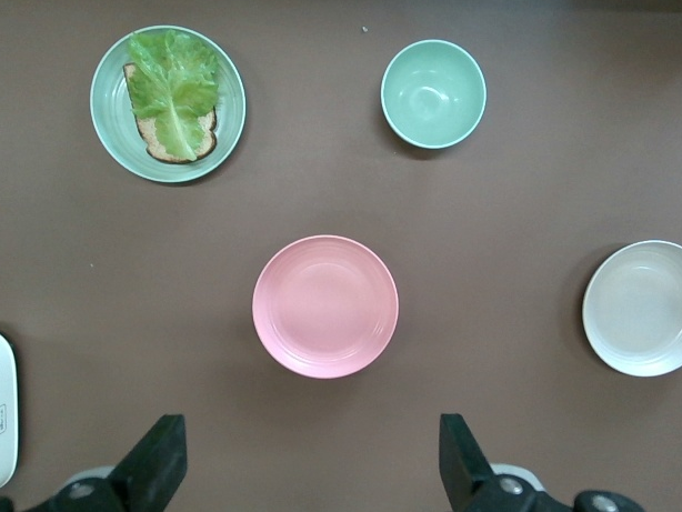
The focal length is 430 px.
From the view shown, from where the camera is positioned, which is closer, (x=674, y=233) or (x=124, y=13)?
(x=124, y=13)

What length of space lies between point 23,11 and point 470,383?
2.593ft

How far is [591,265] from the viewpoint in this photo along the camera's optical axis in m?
0.618

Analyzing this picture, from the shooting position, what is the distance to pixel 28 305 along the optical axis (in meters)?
0.592

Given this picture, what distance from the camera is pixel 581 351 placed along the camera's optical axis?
24.66 inches

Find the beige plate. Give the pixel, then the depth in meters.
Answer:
[640, 308], 0.614 meters

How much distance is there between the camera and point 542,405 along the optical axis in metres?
0.629

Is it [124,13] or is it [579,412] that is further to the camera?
[579,412]

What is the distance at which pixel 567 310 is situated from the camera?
62.1 cm

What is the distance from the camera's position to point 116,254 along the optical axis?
592mm

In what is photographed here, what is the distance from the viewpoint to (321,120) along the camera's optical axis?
58.9cm

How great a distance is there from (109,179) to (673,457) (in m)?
0.915

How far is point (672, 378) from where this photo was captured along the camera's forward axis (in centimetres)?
63.4

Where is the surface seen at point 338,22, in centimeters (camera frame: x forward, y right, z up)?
(58.1, -0.4, 31.5)

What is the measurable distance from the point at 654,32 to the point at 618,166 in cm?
18.7

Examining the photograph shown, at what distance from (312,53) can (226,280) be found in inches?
13.04

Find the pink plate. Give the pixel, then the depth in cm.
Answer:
(326,308), 60.7 cm

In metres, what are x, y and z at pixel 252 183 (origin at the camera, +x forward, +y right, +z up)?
(0.592, -0.121, 0.099)
